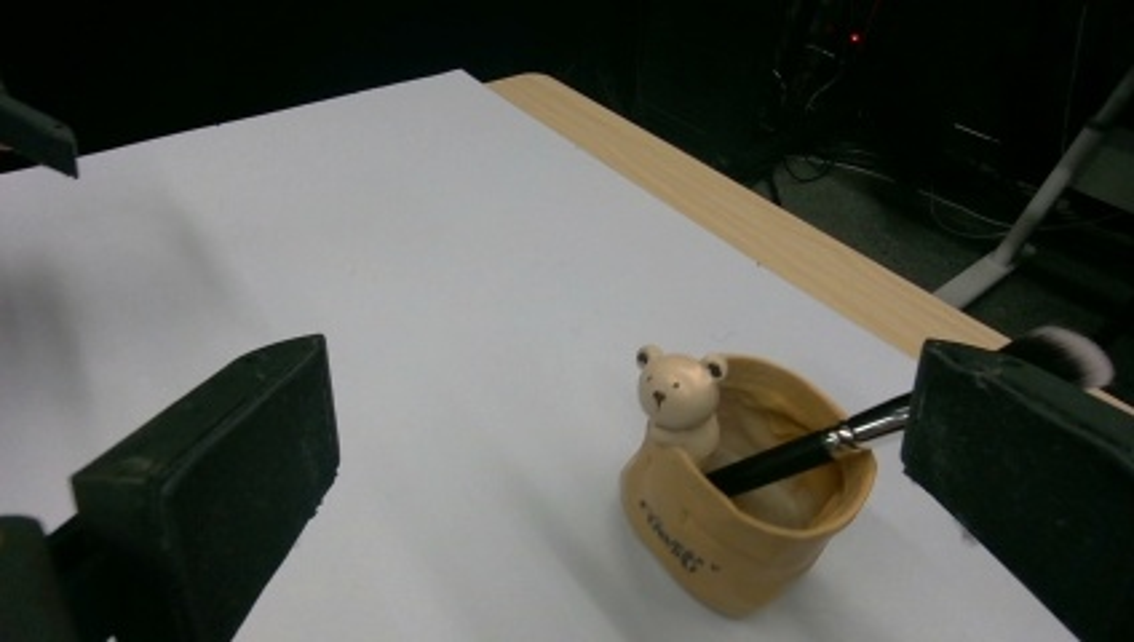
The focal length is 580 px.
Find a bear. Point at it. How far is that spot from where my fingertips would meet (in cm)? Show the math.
Where the fingertips would meet: at (612, 354), depth ≈ 11.2 cm
Bear: at (677, 381), depth ≈ 18.9 cm
Forward = object depth − fingertip depth = 18.9 − 11.2 = 7.7 cm
Right of the fingertips ≈ 2.7 cm
Down from the fingertips ≈ 1.3 cm
Distance = √(forward² + right² + down²) = √(7.7² + 2.7² + 1.3²) = 8.3 cm
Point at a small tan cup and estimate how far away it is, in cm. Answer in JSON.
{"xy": [739, 544], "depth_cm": 19.1}
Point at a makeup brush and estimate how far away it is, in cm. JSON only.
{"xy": [774, 464], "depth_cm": 21.8}
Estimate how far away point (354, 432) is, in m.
0.289
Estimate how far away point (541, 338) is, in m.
0.342
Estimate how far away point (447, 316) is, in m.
0.351
